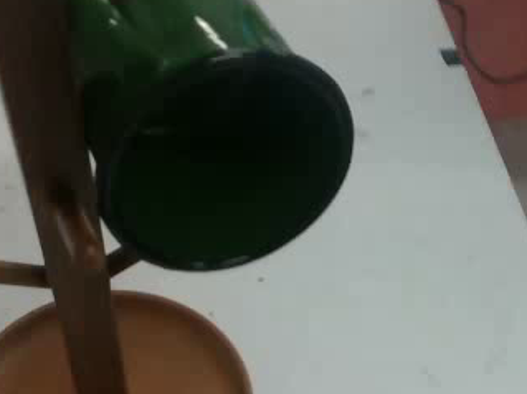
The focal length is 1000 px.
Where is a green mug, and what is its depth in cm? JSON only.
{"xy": [218, 134], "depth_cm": 39.5}
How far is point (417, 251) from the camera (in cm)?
63.0
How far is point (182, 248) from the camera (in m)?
0.362
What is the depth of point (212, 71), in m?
0.305
